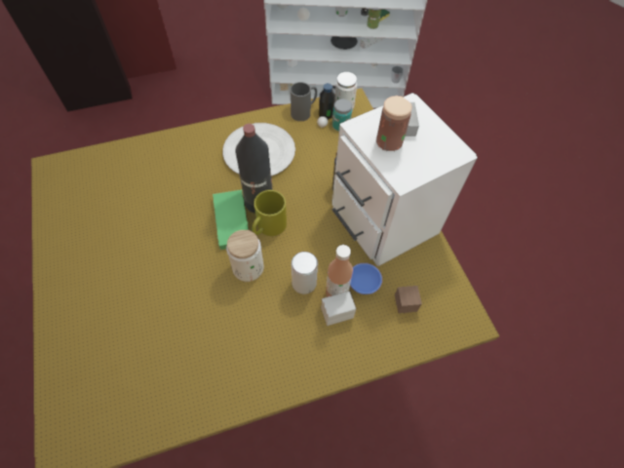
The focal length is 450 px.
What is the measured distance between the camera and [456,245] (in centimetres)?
239.7

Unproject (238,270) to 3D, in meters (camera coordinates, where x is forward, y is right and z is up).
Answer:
(1.175, -0.192, -0.095)

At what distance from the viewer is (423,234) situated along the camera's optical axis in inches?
49.48

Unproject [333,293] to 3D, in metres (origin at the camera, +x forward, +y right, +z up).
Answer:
(1.157, 0.056, -0.154)

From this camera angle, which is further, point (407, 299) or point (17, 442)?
point (17, 442)

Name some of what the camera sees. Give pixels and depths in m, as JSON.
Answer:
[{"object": "bottle", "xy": [339, 273], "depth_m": 1.069}, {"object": "jar", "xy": [393, 124], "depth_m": 0.958}, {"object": "block", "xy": [337, 308], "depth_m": 1.126}]

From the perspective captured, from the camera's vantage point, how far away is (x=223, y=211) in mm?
1316

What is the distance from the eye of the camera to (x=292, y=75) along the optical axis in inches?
110.40

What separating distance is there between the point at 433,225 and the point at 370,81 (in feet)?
5.909

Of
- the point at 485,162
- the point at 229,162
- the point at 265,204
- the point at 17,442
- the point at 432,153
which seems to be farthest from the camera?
the point at 485,162

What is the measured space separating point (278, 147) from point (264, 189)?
271 millimetres

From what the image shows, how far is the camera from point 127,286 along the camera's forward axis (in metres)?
1.216

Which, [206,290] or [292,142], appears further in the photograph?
[292,142]

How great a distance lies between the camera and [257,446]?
187.7 centimetres

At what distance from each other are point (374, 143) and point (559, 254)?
5.869ft

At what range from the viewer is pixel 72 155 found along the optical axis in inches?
56.97

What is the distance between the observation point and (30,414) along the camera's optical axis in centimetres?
192.3

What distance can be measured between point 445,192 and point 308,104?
615 millimetres
